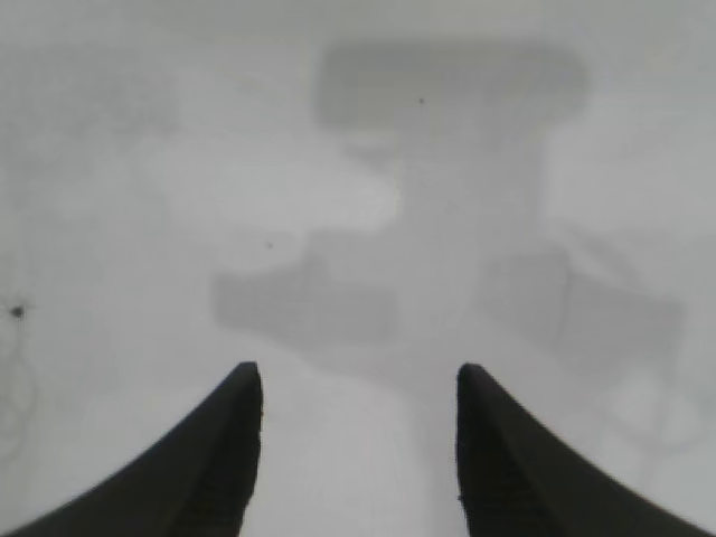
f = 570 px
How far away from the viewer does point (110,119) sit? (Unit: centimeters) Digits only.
35.8
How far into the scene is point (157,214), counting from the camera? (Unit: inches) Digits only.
13.6
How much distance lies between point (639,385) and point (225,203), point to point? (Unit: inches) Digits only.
9.6
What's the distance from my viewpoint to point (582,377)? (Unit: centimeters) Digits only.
29.6
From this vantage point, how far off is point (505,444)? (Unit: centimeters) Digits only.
9.0
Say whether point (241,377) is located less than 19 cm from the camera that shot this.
yes
